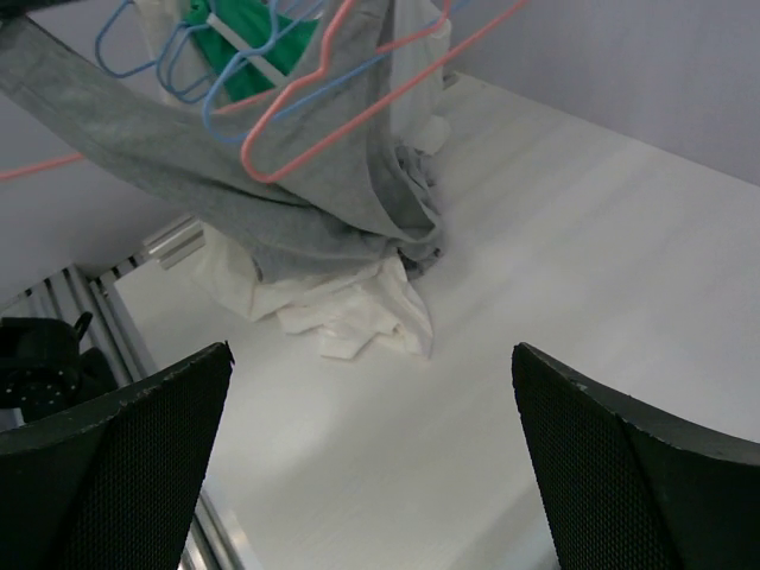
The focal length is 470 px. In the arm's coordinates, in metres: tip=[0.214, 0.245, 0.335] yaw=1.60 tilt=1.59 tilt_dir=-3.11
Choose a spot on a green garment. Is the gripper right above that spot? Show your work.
Green garment: at (252, 30)
Where the gripper would land: (442, 560)
Offset right in the picture ≈ -0.114 m
Offset up in the picture ≈ 0.362 m
Picture right, in the arm's axes = (cos(yaw), sin(yaw)) = (cos(1.60), sin(1.60)) = (-0.029, 1.000)
Picture up, in the arm's axes = (-sin(yaw), cos(yaw)) = (-1.000, -0.029)
Move = offset right × picture right + offset up × picture up = -0.114 × (-0.029, 1.000) + 0.362 × (-1.000, -0.029) = (-0.359, -0.124) m
Goal = tip + move = (0.214, 0.245) + (-0.359, -0.124) = (-0.145, 0.121) m
Distance to move = √((-0.359)² + (-0.124)²) = 0.380 m
Lined up (within 0.02 m)? 0.380 ≥ 0.02, so no
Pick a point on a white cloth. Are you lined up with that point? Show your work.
White cloth: at (358, 308)
Where the gripper would land: (442, 560)
Offset right in the picture ≈ -0.074 m
Offset up in the picture ≈ 0.257 m
Picture right, in the arm's axes = (cos(yaw), sin(yaw)) = (cos(1.60), sin(1.60)) = (-0.029, 1.000)
Picture up, in the arm's axes = (-sin(yaw), cos(yaw)) = (-1.000, -0.029)
Move = offset right × picture right + offset up × picture up = -0.074 × (-0.029, 1.000) + 0.257 × (-1.000, -0.029) = (-0.255, -0.081) m
Goal = tip + move = (0.214, 0.245) + (-0.255, -0.081) = (-0.041, 0.164) m
Distance to move = √((-0.255)² + (-0.081)²) = 0.268 m
Lined up (within 0.02 m)? 0.268 ≥ 0.02, so no
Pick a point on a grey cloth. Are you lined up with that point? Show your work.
Grey cloth: at (349, 210)
Where the gripper would land: (442, 560)
Offset right in the picture ≈ -0.052 m
Offset up in the picture ≈ 0.261 m
Picture right, in the arm's axes = (cos(yaw), sin(yaw)) = (cos(1.60), sin(1.60)) = (-0.029, 1.000)
Picture up, in the arm's axes = (-sin(yaw), cos(yaw)) = (-1.000, -0.029)
Move = offset right × picture right + offset up × picture up = -0.052 × (-0.029, 1.000) + 0.261 × (-1.000, -0.029) = (-0.259, -0.060) m
Goal = tip + move = (0.214, 0.245) + (-0.259, -0.060) = (-0.045, 0.185) m
Distance to move = √((-0.259)² + (-0.060)²) = 0.266 m
Lined up (within 0.02 m)? 0.266 ≥ 0.02, so no
